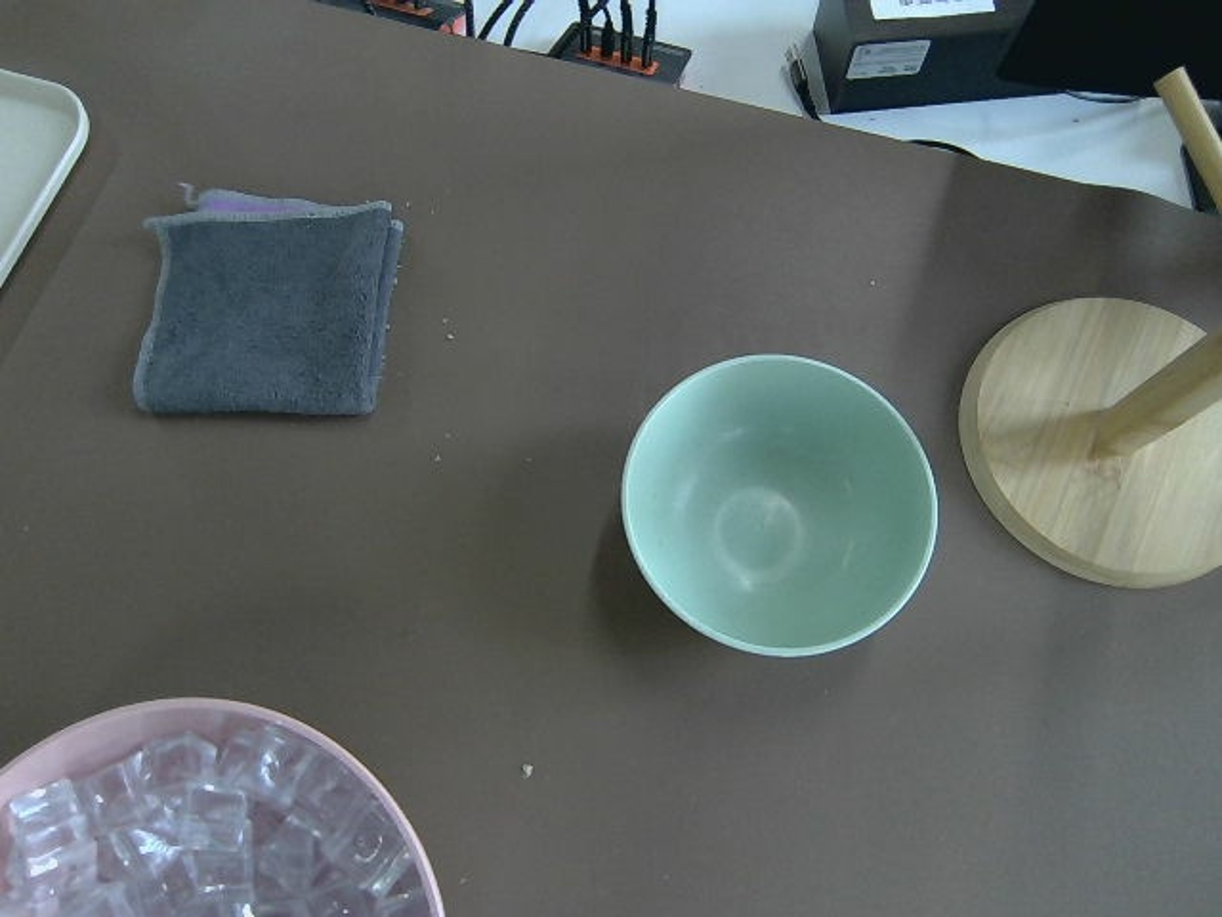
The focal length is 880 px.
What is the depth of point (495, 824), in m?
0.392
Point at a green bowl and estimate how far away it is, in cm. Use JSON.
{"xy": [783, 497], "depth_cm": 42.6}
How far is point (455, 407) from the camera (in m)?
0.458
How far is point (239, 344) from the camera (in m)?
0.461
